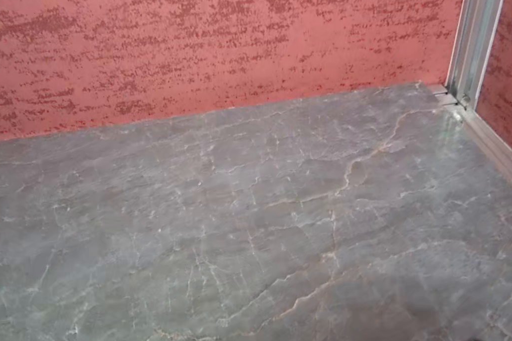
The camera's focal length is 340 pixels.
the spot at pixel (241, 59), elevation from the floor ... 52 mm.
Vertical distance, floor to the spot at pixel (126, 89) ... 34 mm.
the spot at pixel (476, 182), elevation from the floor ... 0 mm.
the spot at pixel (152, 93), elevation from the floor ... 24 mm.
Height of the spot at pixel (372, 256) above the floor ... 0 mm.
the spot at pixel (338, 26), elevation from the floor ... 77 mm.
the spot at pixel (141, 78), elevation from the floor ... 46 mm.
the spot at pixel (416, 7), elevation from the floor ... 87 mm.
